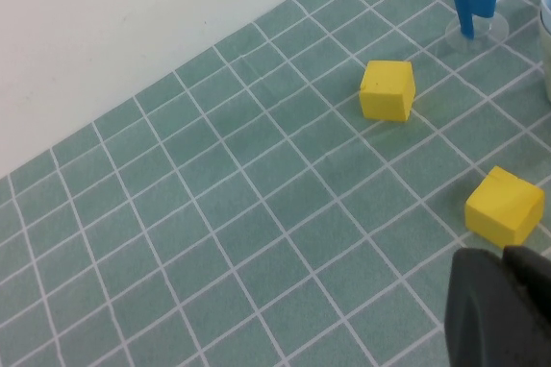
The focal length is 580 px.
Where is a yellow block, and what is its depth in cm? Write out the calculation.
Location: (504, 208)
Endpoints: (475, 191), (534, 226)
Size in pixels = √((534 − 475)² + (226 − 191)²) = 69 px
Physical size ≈ 4.5 cm
Depth = focal length × physical size / size in pixels = 580 × 4.5 / 69 = 37.8 cm
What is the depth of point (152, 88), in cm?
61.5
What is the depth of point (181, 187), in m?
0.521
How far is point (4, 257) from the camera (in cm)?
53.4
